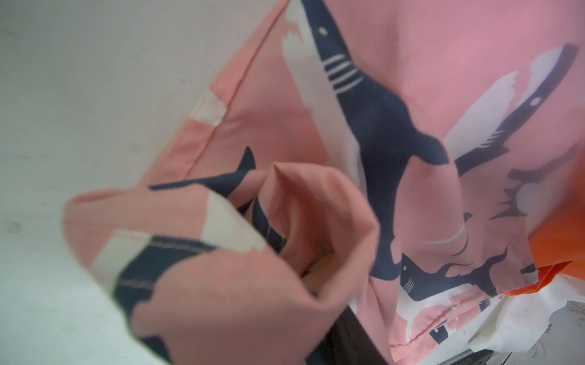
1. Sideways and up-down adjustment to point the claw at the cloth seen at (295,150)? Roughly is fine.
right: 0 inches, then up: 2 inches
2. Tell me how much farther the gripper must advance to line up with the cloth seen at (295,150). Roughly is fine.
about 1 inch
